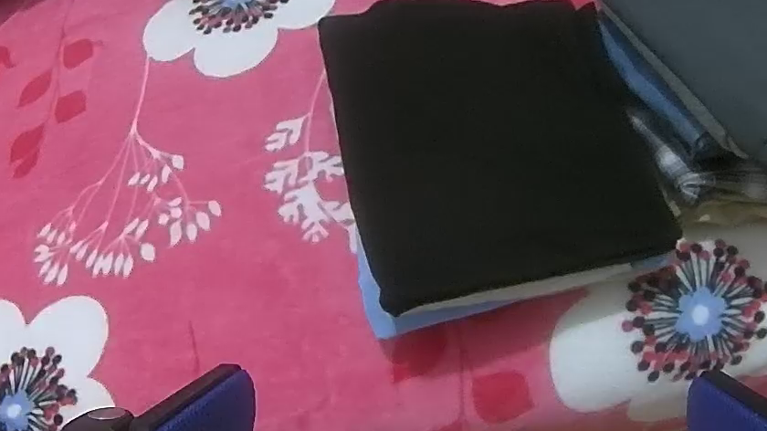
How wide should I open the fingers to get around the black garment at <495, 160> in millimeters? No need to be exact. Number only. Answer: 238
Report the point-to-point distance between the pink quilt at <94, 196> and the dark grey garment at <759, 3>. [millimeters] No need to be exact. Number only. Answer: 672
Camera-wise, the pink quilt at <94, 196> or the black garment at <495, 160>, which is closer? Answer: black garment
